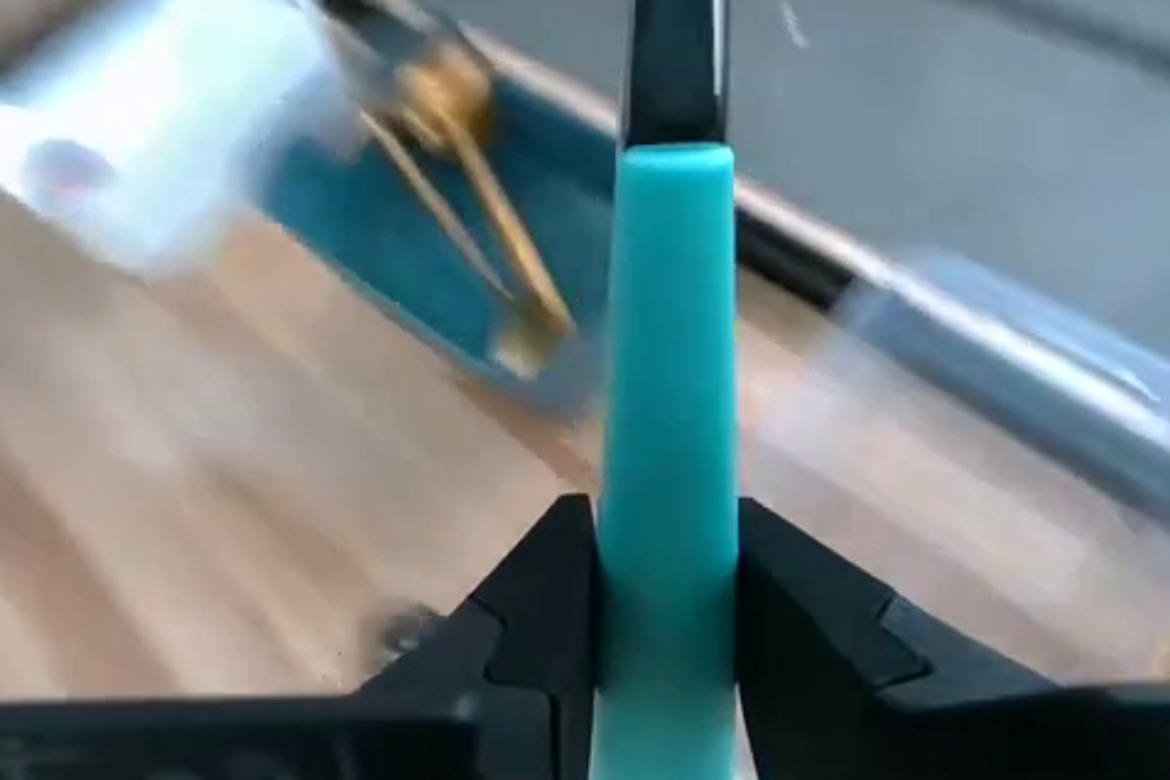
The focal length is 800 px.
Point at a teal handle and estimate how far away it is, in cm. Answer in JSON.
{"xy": [665, 508], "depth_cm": 8.1}
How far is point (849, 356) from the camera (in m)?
0.370
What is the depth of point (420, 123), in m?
0.406
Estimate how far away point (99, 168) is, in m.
0.398
